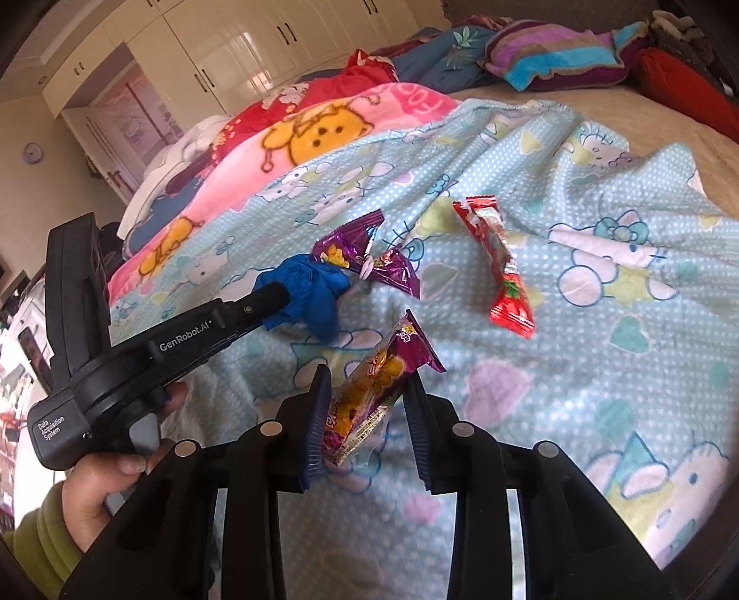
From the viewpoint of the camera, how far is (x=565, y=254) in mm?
156

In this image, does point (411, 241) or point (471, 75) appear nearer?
point (411, 241)

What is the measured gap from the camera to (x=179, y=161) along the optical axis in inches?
34.47

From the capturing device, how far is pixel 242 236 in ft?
1.226

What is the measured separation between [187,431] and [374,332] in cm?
18.0

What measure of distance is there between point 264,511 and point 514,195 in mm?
259

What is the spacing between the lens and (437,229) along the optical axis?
21.9 centimetres

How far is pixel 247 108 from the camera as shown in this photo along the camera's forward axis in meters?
0.679

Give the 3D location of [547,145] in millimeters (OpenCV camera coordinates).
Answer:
(191, -165, 232)

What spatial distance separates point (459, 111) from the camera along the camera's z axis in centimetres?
35.1

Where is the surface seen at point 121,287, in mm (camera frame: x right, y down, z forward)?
(-614, -33, 518)

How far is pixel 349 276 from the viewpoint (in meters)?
0.205

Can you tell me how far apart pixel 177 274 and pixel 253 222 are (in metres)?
0.155

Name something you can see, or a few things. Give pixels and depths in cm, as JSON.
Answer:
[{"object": "purple-and-yellow snack packet", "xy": [379, 394], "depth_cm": 11.1}, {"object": "red stick wrapper", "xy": [502, 272], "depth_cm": 14.2}]

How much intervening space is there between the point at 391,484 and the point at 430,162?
11.41 inches

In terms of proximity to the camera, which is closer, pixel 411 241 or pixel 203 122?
pixel 411 241

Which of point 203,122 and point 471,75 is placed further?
point 203,122

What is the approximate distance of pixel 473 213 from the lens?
0.179 metres
